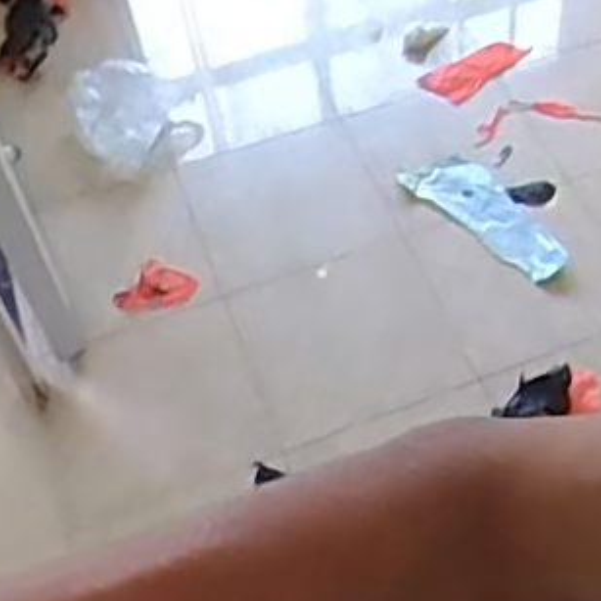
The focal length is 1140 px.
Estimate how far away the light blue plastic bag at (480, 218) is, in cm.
177.2
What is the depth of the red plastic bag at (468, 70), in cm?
186.7
